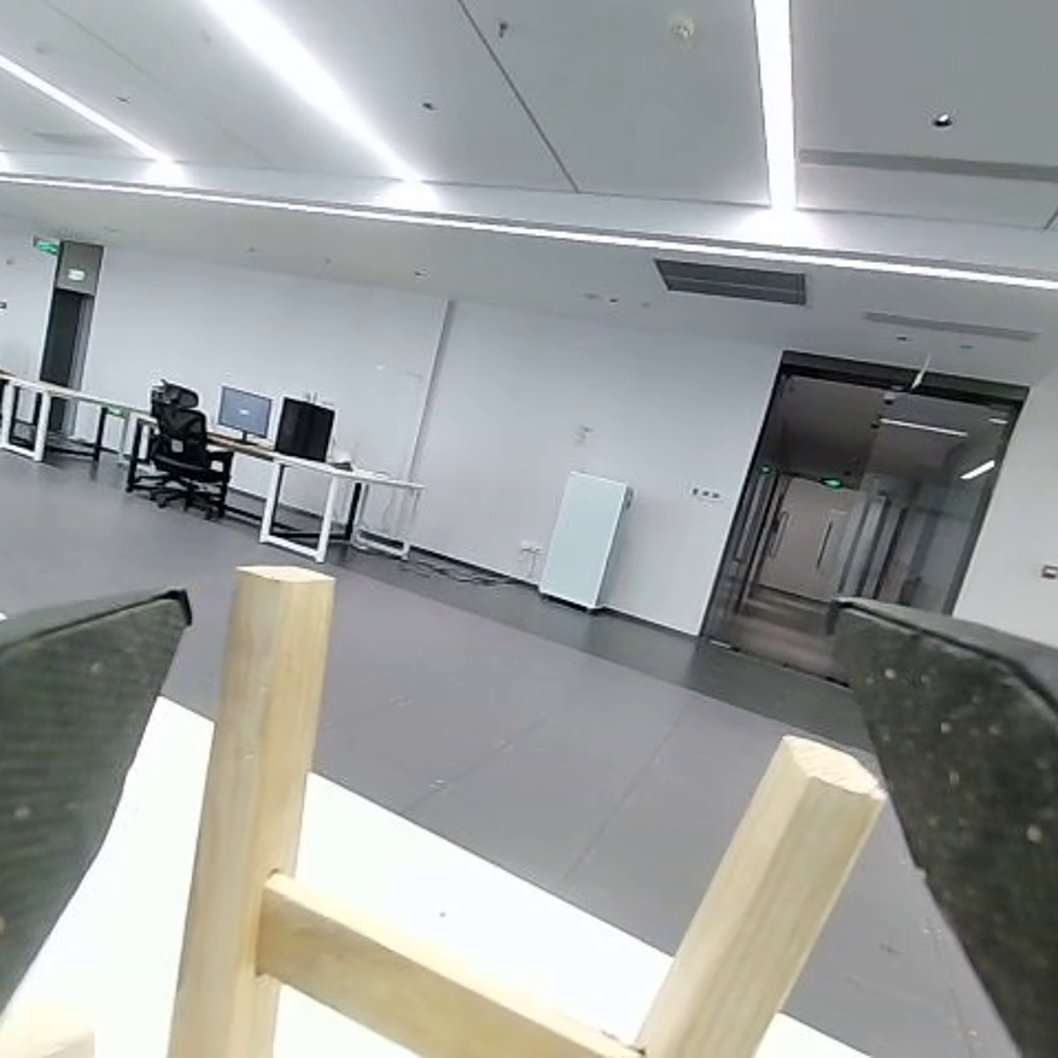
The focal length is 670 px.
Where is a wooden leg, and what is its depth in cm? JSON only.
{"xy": [281, 618], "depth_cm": 18.2}
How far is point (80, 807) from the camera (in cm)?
7.2
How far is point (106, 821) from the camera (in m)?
0.08
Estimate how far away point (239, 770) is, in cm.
18.4
